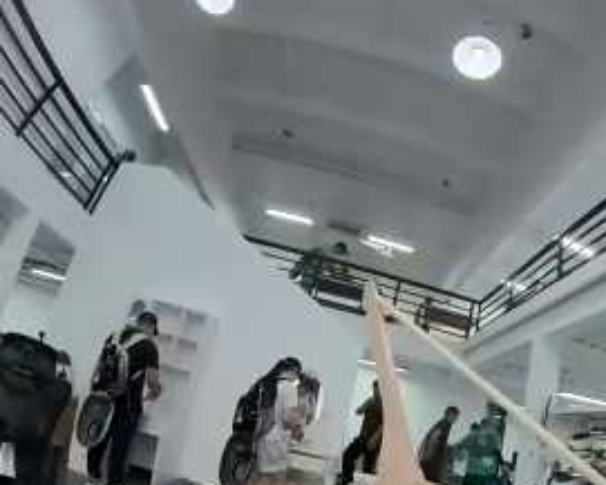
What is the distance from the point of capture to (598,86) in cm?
304.1

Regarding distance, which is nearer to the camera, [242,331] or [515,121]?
[242,331]

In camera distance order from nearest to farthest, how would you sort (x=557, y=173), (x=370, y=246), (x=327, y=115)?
(x=557, y=173) < (x=327, y=115) < (x=370, y=246)

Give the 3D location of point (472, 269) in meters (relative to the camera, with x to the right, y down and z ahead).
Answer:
(3.338, 0.397, 6.355)

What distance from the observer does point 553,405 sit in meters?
2.038

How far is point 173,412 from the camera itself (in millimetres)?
3214

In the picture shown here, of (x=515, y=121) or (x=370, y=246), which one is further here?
(x=370, y=246)

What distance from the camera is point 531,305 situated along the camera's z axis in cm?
278.8

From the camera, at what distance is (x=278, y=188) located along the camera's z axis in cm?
792.8

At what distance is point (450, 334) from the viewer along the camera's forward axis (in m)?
5.041

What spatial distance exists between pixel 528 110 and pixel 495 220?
1916mm

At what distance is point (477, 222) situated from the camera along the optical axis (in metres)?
6.156

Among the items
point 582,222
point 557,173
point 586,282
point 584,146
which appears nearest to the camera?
point 586,282

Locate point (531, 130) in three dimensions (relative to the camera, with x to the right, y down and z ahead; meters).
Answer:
(3.082, -1.900, 4.395)

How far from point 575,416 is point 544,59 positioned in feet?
14.020

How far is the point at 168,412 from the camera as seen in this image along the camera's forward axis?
3.206m

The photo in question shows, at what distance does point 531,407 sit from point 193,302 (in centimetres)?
346.7

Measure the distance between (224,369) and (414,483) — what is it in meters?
3.492

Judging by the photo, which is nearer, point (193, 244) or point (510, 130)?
point (193, 244)

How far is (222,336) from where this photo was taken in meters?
3.556

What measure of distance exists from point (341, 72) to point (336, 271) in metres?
3.001

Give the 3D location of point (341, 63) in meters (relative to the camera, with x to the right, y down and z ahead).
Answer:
(0.365, -2.531, 5.006)

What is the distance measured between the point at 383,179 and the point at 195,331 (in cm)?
450.1
